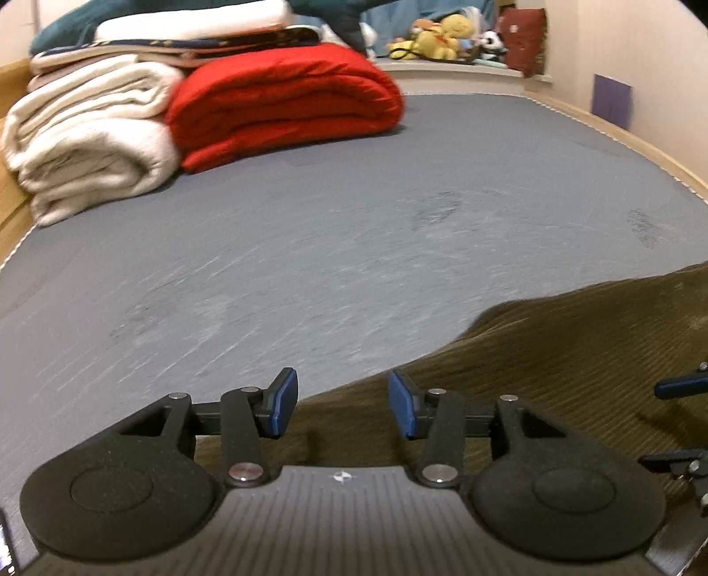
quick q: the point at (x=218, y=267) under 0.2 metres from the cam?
No

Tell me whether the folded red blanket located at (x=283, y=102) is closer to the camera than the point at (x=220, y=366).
No

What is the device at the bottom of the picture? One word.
Gripper

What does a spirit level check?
Whether a surface is level

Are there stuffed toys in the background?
Yes, some plush toys sit on a ledge at the back.

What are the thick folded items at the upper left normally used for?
Keeping warm in bed

